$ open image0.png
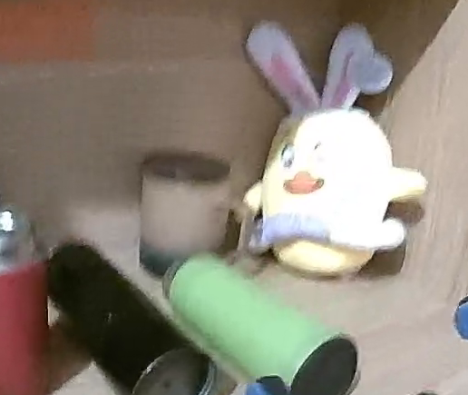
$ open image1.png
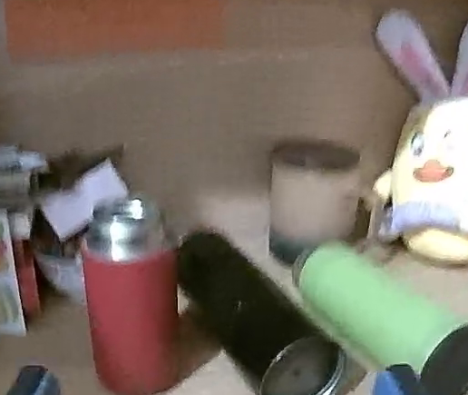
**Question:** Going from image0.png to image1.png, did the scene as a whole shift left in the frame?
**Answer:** no

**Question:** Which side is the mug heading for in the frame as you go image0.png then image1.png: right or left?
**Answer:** right

